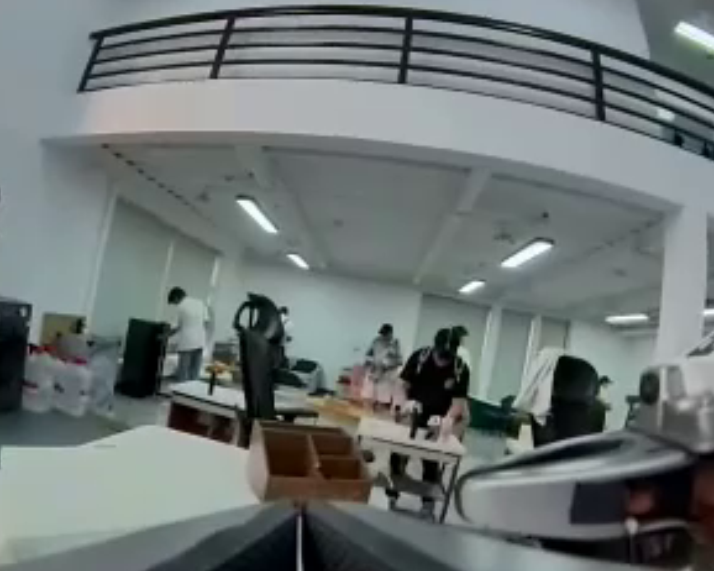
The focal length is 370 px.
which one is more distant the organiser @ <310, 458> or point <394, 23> point <394, 23>
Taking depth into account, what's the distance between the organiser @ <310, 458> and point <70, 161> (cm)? Straight line: 391.5 centimeters.
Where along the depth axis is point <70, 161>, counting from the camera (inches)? About 116.5 inches.
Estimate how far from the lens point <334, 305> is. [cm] Point <334, 305> sits about 566.1 centimeters away.
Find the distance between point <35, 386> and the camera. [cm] That's 209.3 centimeters.
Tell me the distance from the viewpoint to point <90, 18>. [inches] It's about 108.5 inches away.
